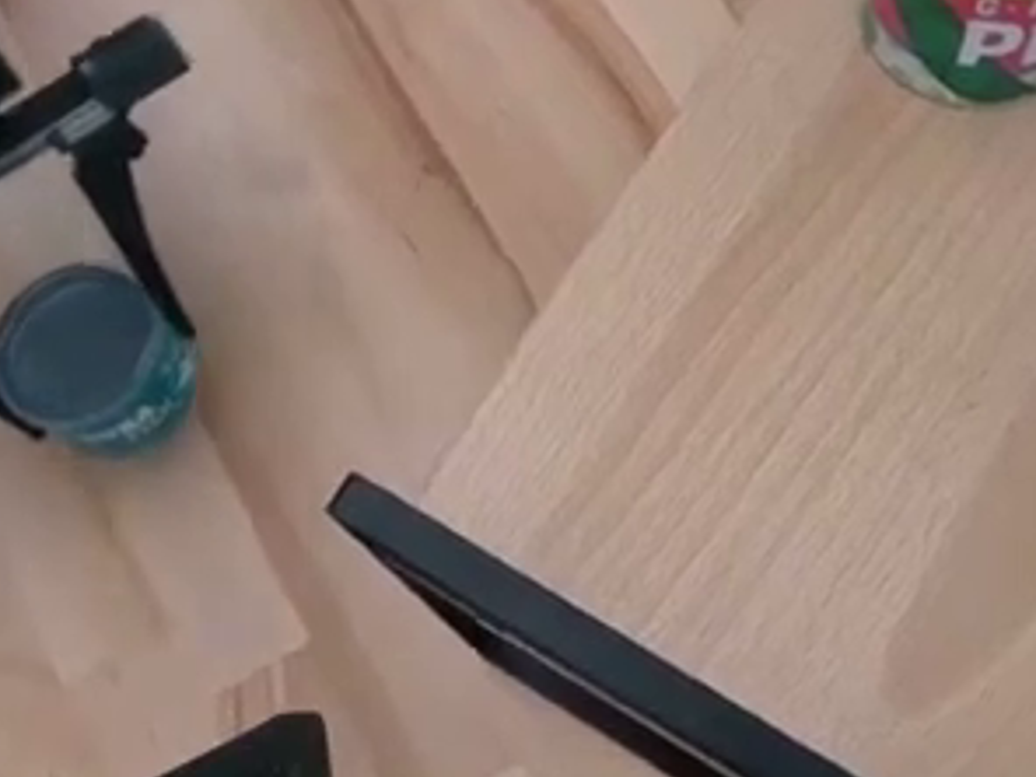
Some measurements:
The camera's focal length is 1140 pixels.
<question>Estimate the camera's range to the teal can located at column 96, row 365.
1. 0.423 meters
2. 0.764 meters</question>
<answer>1</answer>
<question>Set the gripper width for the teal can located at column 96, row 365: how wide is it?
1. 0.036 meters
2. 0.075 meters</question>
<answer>2</answer>
